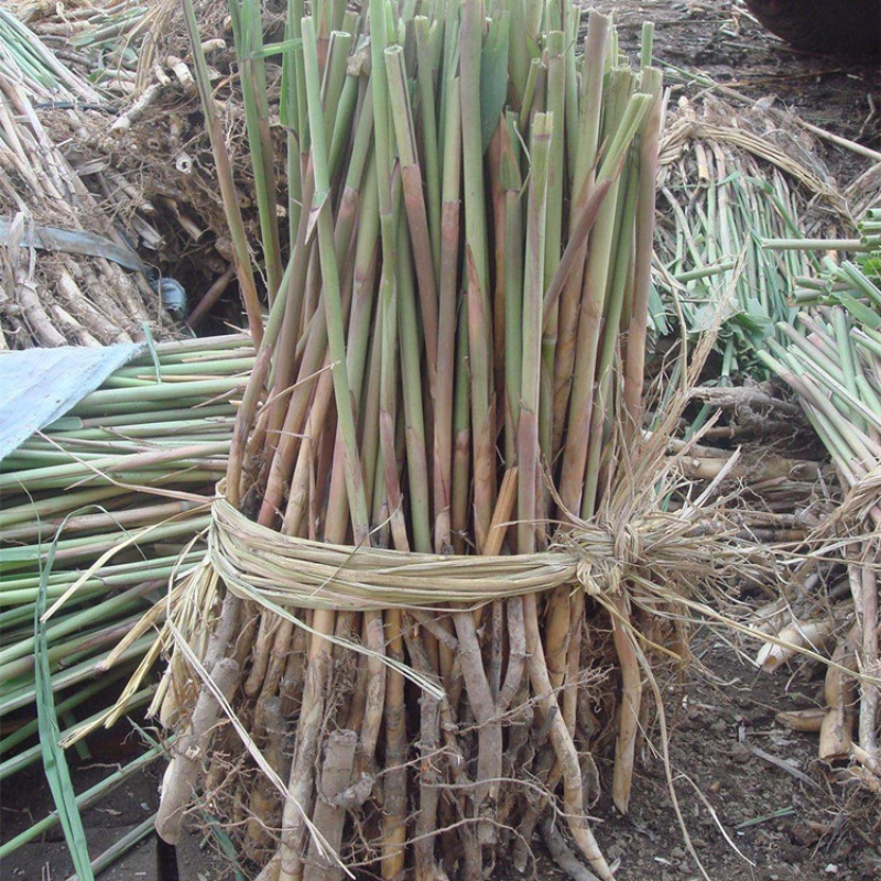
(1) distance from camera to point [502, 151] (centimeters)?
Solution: Its depth is about 88.8 cm.
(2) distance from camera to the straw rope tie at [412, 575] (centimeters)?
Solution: Its depth is about 89.6 cm.
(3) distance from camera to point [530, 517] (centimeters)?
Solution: Its depth is about 90.9 cm.
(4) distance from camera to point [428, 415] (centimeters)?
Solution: Its depth is about 92.4 cm.
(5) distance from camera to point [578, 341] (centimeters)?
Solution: Its depth is about 91.9 cm.
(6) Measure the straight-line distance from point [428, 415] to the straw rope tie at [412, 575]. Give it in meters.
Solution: I get 0.104 m.
